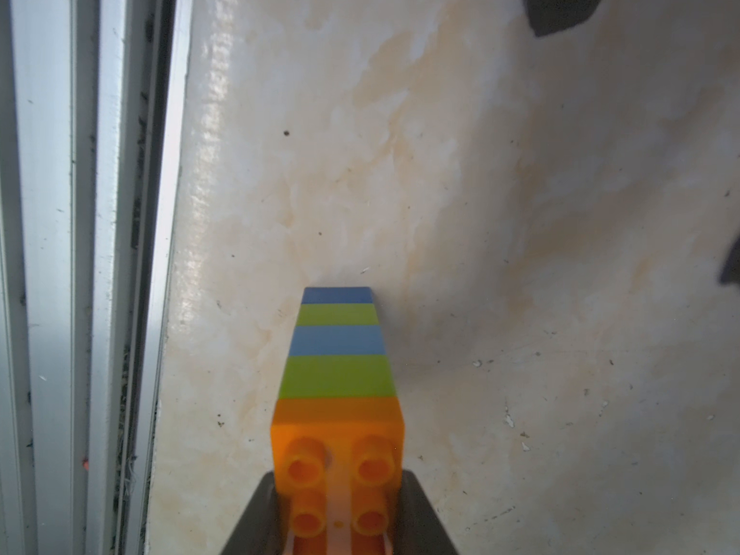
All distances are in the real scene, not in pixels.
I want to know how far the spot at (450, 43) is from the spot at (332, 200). 6.9 centimetres.
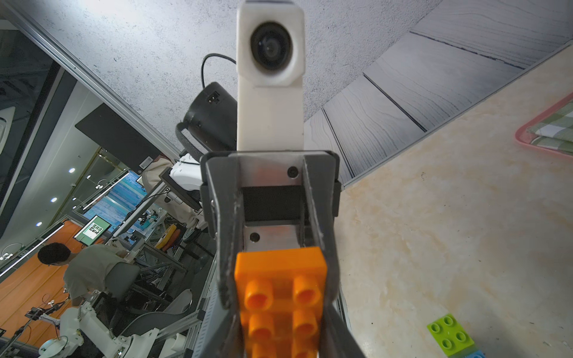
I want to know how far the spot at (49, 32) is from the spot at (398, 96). 90.8 centimetres.
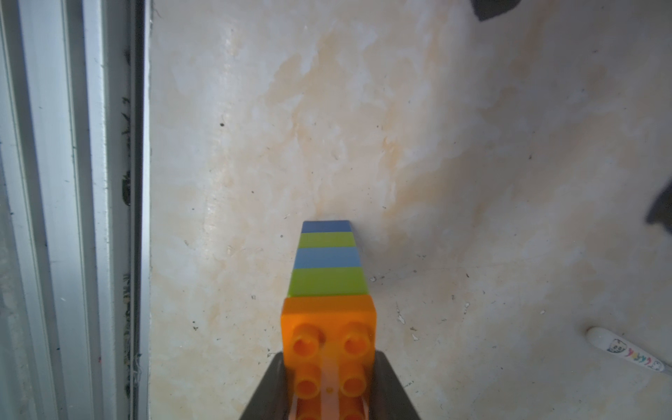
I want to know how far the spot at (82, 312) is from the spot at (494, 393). 35.5 centimetres.
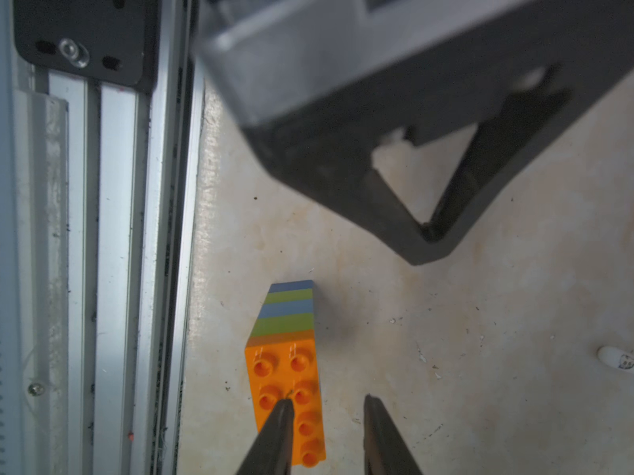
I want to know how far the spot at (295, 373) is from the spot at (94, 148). 19.3 centimetres.
